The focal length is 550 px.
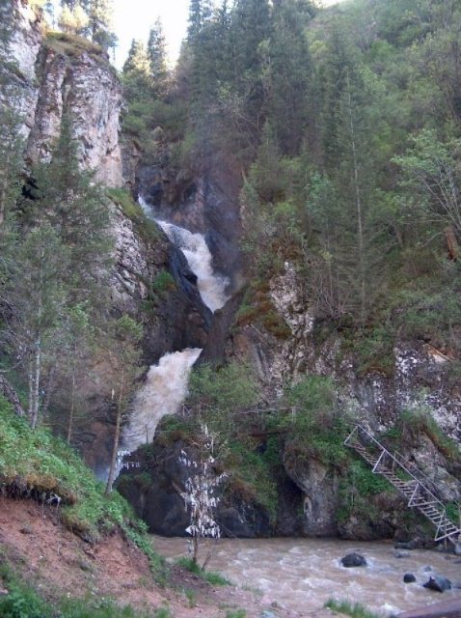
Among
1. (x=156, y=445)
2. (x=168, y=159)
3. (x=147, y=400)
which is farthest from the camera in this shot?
(x=168, y=159)

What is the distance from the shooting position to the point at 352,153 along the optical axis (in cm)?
2631

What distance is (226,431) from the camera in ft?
68.5

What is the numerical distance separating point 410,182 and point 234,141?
727 inches

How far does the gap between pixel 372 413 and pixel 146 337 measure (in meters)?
13.5

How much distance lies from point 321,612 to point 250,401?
33.0 ft

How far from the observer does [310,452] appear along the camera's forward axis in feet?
67.9

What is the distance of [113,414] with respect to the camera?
2553 cm

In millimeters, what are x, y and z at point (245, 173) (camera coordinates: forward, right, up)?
(37031, 1013, 9182)

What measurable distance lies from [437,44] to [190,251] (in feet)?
65.1

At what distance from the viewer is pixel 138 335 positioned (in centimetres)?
1794

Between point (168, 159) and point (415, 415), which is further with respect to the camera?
point (168, 159)

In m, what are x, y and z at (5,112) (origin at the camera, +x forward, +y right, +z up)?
(22.02, -9.07, 7.91)

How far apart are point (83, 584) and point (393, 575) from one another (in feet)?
31.1

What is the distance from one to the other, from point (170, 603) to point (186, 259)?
29.0 metres

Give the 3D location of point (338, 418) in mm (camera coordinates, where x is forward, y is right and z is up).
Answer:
(21703, 4270, -4347)

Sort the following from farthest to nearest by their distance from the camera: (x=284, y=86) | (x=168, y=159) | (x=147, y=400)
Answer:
(x=168, y=159) > (x=284, y=86) > (x=147, y=400)

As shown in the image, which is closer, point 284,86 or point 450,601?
point 450,601

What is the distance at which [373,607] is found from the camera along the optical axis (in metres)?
12.9

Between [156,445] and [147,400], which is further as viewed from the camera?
[147,400]

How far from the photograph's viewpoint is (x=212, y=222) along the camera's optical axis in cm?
3869

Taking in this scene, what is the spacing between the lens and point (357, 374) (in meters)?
23.0

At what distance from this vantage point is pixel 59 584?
8898mm
